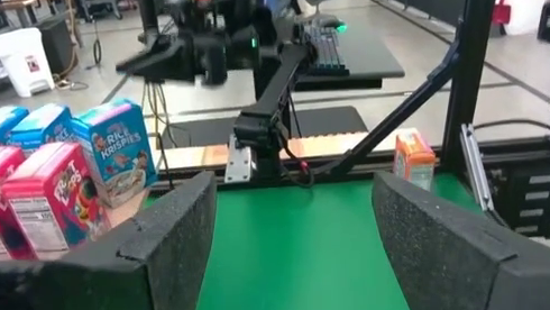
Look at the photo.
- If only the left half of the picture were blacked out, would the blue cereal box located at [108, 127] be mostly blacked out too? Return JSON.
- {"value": "yes"}
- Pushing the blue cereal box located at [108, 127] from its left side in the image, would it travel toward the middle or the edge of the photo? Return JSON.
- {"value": "the middle"}
